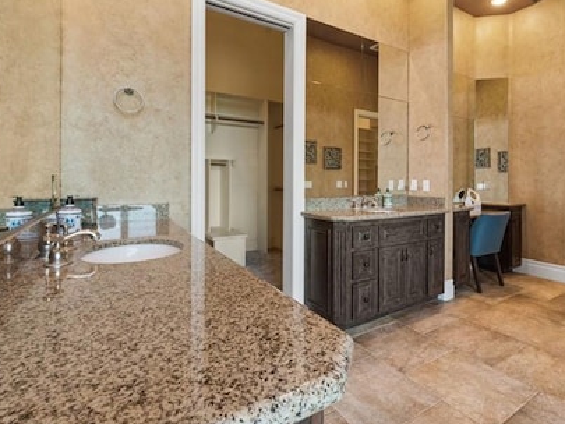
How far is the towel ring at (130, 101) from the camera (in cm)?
200.3
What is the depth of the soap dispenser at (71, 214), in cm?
142.5
